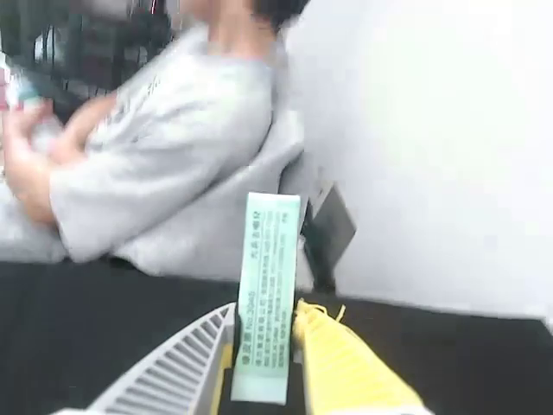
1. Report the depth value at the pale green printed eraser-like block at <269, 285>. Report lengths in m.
0.118 meters
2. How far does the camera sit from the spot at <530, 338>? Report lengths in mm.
665 millimeters
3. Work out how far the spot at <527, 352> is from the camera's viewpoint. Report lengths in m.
0.636 meters
